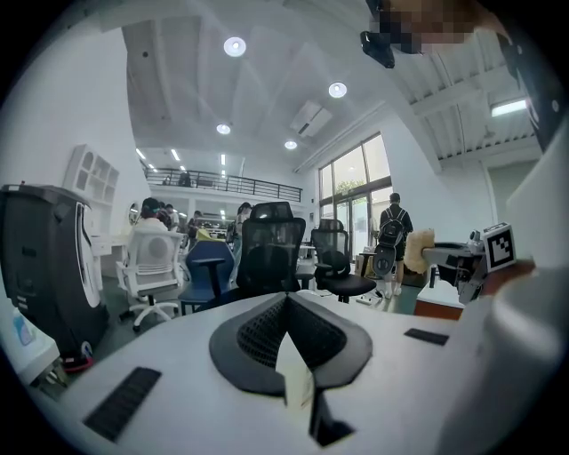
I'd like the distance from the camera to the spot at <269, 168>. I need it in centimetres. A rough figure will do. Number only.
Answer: 613
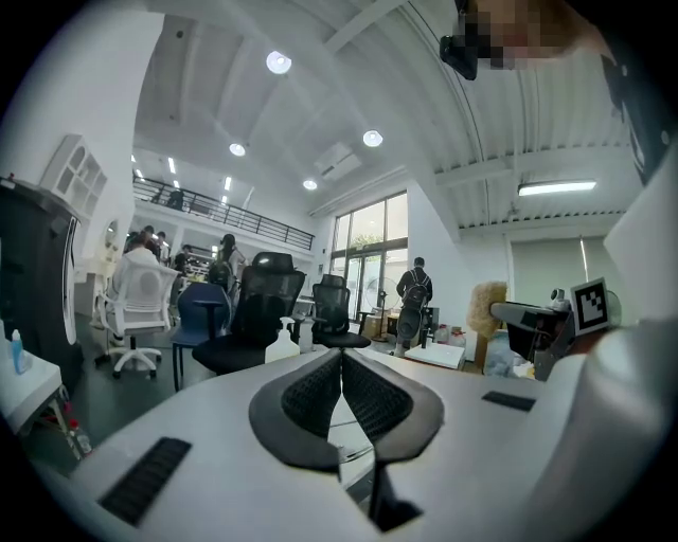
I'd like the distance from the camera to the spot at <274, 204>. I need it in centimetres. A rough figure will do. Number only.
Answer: 599
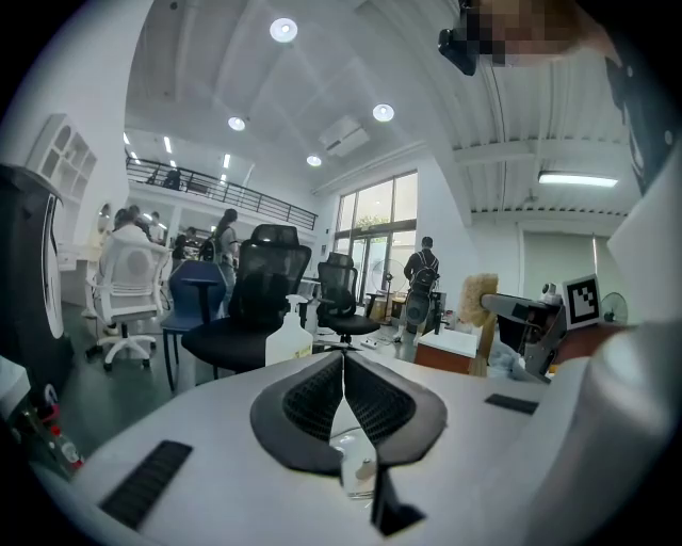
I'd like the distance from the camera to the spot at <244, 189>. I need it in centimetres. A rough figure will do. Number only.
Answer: 469
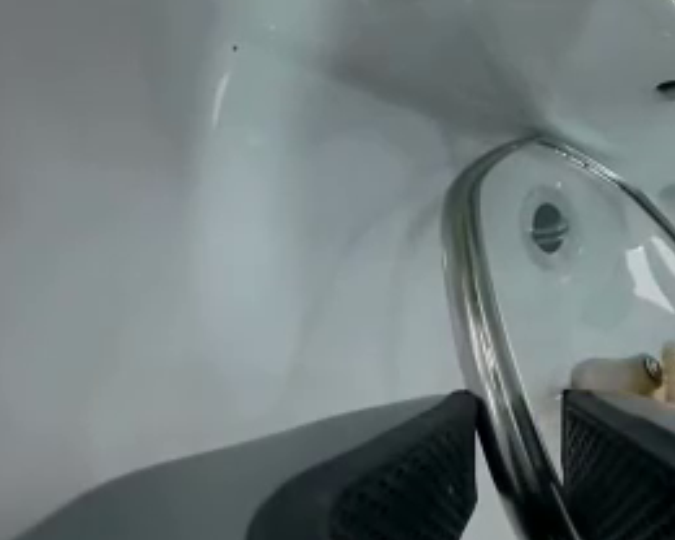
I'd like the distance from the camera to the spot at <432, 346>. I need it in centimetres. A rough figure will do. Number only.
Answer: 19
